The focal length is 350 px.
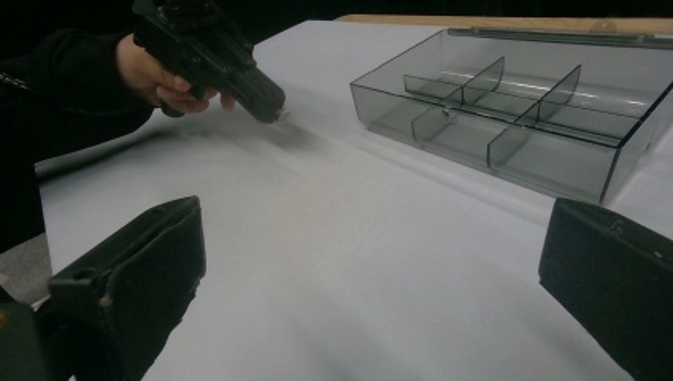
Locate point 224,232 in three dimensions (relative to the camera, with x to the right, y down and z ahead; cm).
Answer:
(-7.7, 2.9, 23.9)

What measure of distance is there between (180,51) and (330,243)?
179mm

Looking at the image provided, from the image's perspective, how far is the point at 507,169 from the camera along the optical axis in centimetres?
20.6

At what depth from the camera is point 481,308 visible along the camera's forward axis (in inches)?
6.13

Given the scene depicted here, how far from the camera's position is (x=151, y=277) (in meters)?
0.065

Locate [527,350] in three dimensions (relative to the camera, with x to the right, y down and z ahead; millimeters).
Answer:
(77, 64, 138)

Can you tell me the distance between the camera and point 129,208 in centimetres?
29.3

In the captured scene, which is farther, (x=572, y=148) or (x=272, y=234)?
(x=272, y=234)

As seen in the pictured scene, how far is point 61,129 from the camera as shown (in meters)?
0.343

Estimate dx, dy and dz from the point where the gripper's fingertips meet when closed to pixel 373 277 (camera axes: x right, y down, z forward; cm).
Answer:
(1.1, 3.9, 7.1)

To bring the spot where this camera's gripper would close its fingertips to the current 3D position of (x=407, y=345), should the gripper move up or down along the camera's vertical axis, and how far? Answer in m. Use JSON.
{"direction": "down", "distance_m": 0.062}

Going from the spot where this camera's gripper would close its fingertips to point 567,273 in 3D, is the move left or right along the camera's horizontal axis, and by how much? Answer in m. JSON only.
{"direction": "right", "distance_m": 0.041}

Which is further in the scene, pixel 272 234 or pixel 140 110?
pixel 140 110

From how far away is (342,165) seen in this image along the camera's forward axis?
26.8cm

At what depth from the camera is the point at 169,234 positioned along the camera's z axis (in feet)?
0.230

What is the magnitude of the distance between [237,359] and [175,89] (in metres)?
0.231

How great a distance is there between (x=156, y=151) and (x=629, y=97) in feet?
1.370

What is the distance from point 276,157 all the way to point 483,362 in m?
0.218

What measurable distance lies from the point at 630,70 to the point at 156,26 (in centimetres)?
33.0

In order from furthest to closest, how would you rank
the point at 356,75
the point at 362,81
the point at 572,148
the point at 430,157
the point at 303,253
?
the point at 356,75
the point at 362,81
the point at 430,157
the point at 303,253
the point at 572,148

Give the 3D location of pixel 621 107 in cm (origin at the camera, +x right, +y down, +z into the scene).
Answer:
(20.0, -5.8, 24.0)

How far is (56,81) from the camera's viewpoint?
316mm

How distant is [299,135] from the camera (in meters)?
0.319

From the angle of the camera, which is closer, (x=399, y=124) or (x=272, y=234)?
(x=272, y=234)

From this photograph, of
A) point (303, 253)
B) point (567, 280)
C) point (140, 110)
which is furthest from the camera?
point (140, 110)

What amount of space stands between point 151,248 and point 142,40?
0.834ft

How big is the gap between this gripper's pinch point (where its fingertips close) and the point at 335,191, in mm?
134
